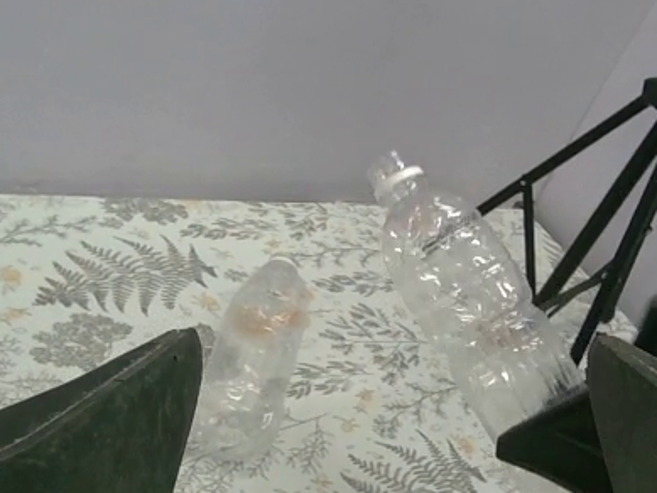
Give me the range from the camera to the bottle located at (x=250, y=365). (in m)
0.543 m
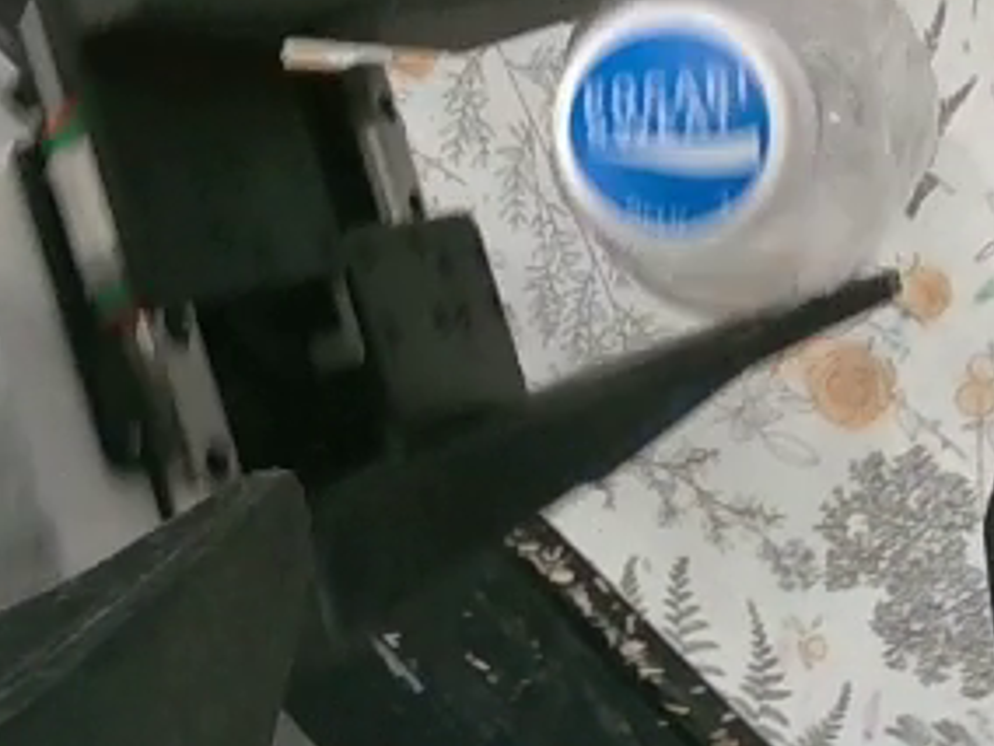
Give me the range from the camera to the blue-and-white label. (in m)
0.162 m
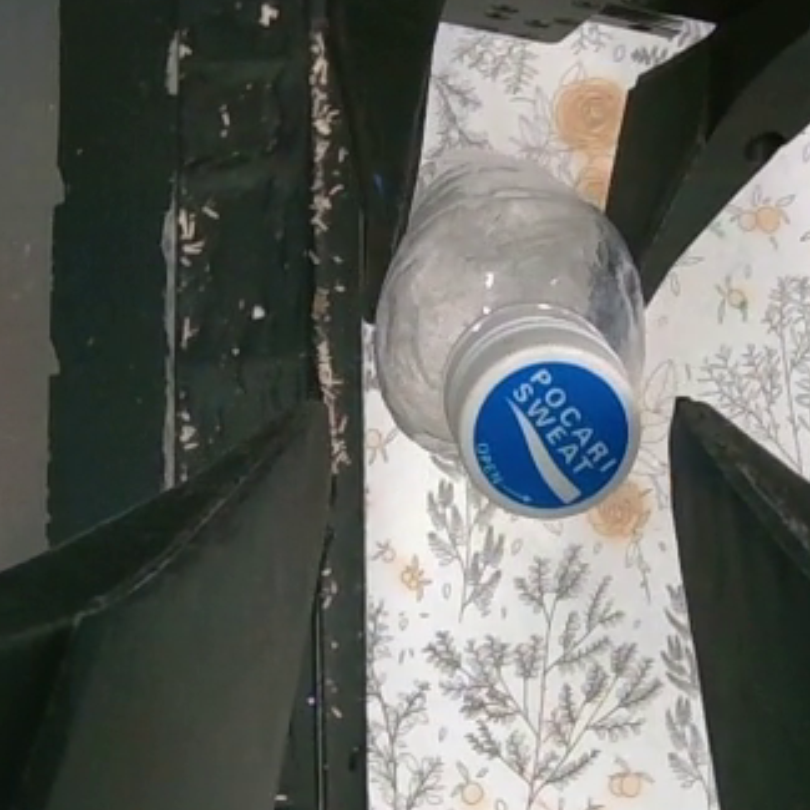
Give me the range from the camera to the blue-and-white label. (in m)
0.157 m
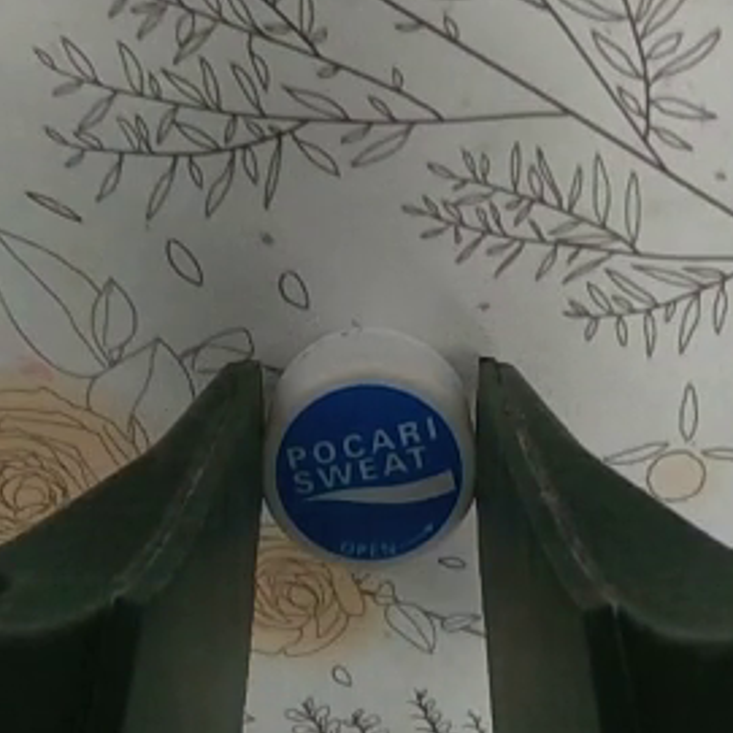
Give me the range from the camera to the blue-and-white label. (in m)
0.137 m
